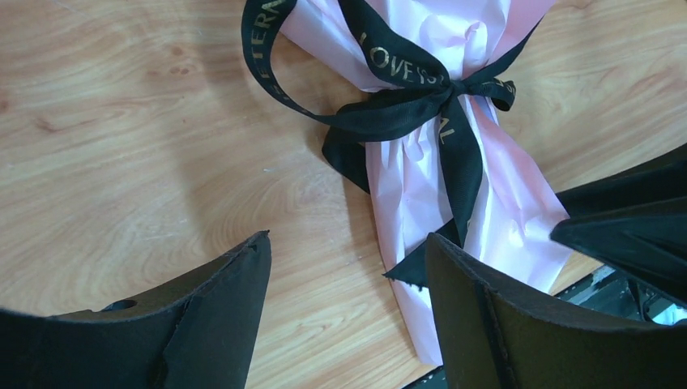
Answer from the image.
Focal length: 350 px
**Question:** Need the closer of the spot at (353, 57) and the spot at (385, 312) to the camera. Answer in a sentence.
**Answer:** Between the spot at (353, 57) and the spot at (385, 312), the lens is nearest to the spot at (353, 57).

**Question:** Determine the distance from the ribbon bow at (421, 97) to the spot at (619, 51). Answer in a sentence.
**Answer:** The distance separating the ribbon bow at (421, 97) and the spot at (619, 51) is roughly 28.1 cm.

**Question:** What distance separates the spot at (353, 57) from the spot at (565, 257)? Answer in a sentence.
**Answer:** The estimated distance from the spot at (565, 257) to the spot at (353, 57) is 18.8 cm.

